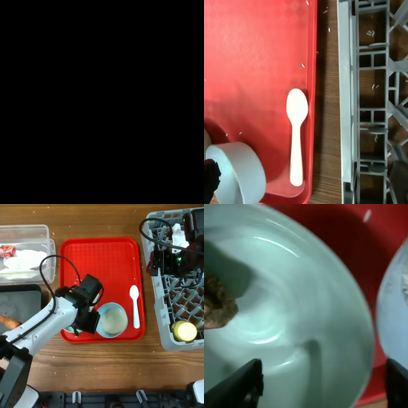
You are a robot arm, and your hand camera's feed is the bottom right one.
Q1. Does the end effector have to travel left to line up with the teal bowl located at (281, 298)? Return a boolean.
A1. true

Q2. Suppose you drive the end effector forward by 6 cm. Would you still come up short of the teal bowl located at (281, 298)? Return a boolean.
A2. false

